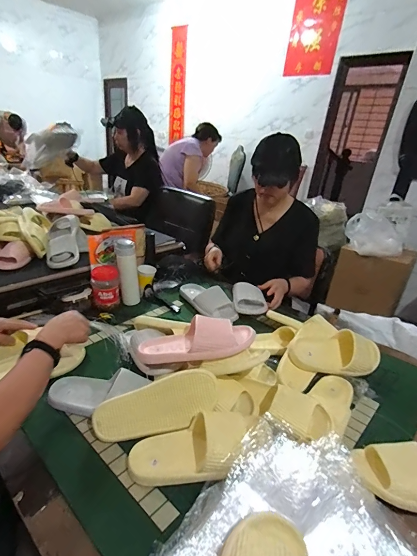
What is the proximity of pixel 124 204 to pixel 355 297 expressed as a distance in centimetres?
158.8

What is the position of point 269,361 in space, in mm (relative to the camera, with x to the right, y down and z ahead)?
(155, 217, 818)

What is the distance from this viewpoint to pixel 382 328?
3.752 ft

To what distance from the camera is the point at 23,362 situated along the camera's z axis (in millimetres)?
557

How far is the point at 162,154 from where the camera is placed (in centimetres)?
244.8

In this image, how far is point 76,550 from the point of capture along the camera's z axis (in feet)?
1.396

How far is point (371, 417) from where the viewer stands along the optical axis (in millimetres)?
700

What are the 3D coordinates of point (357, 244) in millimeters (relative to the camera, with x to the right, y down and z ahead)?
(940, -209, 2115)

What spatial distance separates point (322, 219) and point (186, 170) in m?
1.020

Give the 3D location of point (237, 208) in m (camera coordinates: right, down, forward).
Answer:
(0.117, -0.296, 1.384)

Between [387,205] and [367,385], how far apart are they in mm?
1721

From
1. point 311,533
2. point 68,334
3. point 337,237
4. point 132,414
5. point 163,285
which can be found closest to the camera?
point 311,533

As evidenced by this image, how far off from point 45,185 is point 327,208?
1.961 metres

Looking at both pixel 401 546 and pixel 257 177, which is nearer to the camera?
pixel 401 546

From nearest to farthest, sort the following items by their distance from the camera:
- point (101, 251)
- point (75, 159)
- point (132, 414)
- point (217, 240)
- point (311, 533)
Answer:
point (311, 533)
point (132, 414)
point (101, 251)
point (217, 240)
point (75, 159)

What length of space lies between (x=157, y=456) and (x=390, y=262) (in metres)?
1.944

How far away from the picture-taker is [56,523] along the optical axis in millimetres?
449

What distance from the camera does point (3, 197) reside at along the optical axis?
168.0 centimetres

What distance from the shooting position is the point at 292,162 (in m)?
1.183

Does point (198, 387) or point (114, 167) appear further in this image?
point (114, 167)

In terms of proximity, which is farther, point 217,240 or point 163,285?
point 217,240

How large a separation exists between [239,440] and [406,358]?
0.607 meters

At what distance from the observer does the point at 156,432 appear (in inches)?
23.34
